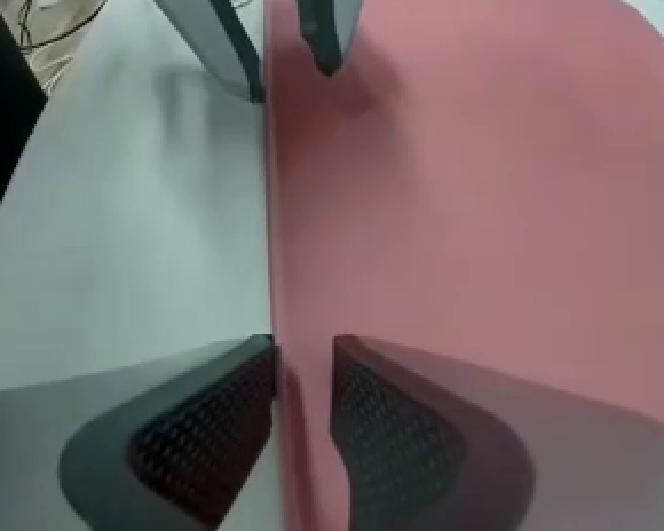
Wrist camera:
If I'm looking through this camera, how far away is point (x=193, y=296) in cm? Answer: 12.0 cm
does point (x=234, y=257) sit further than 27 cm away from the lens
(Y/N) Answer: N
Depth difference? point (x=42, y=120) vs. point (x=406, y=419). Report lengths in cm. Answer: 5.2 cm
How long would a straight line from point (x=37, y=30) to point (x=42, y=120) be in cm? Answer: 204.6 cm
the depth at point (x=220, y=369) in cm? Answer: 9.2 cm
How far is point (x=69, y=90) away from point (x=220, y=369) in cm? Answer: 17.8 cm
